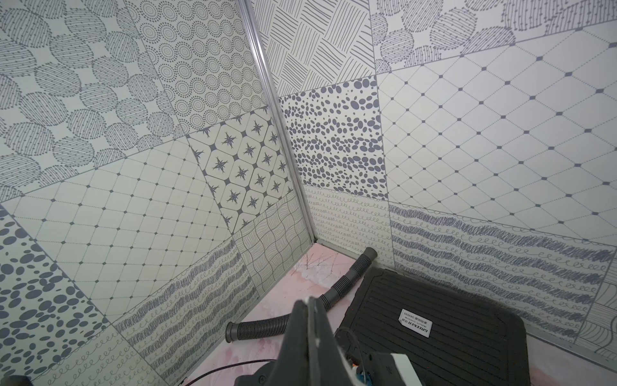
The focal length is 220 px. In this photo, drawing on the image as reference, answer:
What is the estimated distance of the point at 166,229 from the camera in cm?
60.2

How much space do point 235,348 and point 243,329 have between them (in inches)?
2.34

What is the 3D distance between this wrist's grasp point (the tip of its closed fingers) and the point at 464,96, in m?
0.501

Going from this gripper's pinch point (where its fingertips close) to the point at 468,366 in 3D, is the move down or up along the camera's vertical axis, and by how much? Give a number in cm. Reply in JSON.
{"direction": "down", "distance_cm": 28.6}

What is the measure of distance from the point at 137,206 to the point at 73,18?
37.6 cm

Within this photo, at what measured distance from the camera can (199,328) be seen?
2.325 feet

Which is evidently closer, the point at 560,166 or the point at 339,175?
the point at 560,166

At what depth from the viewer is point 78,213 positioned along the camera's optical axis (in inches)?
18.64

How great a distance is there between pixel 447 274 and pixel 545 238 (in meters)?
0.255

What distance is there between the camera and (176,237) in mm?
624

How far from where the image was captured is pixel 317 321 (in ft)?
0.253

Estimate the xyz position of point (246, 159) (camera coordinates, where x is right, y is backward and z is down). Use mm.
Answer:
(-207, -752, -94)

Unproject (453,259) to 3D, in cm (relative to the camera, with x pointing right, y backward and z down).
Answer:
(41.1, -60.0, 18.3)

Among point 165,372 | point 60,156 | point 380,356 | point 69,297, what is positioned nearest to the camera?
point 380,356

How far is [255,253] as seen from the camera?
2.732ft

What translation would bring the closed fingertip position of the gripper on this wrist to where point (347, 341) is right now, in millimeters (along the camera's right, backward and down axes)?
(102, -439, 303)

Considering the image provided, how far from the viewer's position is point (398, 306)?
57.5cm

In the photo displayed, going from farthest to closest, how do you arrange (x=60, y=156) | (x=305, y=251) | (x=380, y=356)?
1. (x=305, y=251)
2. (x=60, y=156)
3. (x=380, y=356)

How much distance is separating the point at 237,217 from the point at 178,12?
0.561 m

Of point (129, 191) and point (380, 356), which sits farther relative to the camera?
point (129, 191)

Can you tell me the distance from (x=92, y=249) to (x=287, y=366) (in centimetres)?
66.0

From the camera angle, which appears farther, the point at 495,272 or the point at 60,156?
the point at 495,272

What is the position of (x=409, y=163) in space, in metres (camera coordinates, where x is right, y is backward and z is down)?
(0.270, -0.560, -0.060)

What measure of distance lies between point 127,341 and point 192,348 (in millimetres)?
202

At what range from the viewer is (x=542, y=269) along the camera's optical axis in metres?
0.466

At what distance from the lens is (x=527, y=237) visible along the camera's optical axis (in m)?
0.458

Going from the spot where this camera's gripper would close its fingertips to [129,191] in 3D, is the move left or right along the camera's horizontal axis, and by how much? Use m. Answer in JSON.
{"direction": "left", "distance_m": 0.434}
